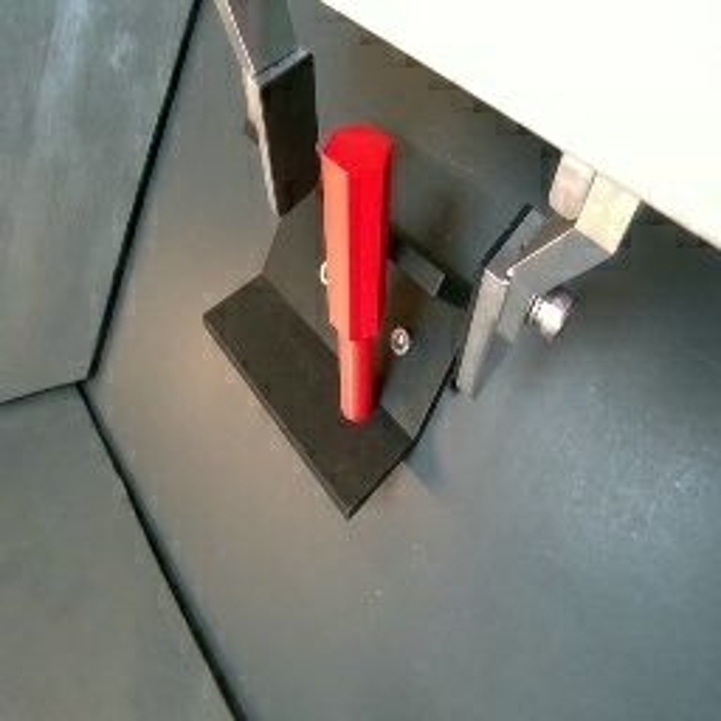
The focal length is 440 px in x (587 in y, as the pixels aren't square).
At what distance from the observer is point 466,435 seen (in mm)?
193

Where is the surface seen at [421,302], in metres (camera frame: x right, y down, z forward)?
(0.031, -0.020, 0.200)

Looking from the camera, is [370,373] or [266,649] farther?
[266,649]

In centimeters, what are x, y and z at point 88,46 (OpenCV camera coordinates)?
(-18.6, -16.6, 30.7)

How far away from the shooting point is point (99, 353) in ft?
1.24

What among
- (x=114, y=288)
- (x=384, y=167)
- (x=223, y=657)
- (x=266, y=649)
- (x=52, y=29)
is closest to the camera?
(x=384, y=167)

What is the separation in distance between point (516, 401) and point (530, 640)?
0.238 ft

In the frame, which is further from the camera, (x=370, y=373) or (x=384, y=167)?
(x=370, y=373)

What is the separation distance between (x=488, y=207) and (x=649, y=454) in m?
0.10

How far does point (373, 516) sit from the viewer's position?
0.717 feet

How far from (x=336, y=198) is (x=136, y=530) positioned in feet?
0.90

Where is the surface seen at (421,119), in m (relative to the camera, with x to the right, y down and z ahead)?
(0.033, -0.087, 0.210)

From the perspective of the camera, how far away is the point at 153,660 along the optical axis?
0.913ft

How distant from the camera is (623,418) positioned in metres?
0.16

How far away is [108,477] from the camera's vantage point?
343 mm

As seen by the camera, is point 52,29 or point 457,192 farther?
point 52,29

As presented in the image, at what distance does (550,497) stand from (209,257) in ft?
0.77

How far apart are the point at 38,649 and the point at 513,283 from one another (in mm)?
339

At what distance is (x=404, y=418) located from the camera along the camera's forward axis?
0.20 meters

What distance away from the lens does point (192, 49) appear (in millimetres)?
314

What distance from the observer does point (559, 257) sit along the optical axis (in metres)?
0.09

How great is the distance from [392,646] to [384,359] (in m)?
0.10

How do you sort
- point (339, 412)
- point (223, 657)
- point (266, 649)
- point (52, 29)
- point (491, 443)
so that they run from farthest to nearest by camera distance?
point (52, 29)
point (223, 657)
point (266, 649)
point (339, 412)
point (491, 443)
